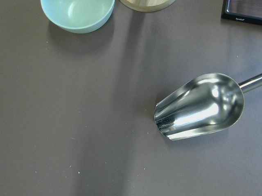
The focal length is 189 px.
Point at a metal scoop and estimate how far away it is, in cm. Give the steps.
Pixel: (201, 106)
Endpoints: (153, 115), (243, 95)
Span in pixels = √((243 - 153)² + (115 - 95)²) = 92 px
True span ≈ 15.4 cm
Depth = focal length · true span / span in pixels = 189 · 15.4 / 92 = 31.6 cm
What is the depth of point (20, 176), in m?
0.345
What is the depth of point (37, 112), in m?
0.361
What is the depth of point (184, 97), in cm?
33.2
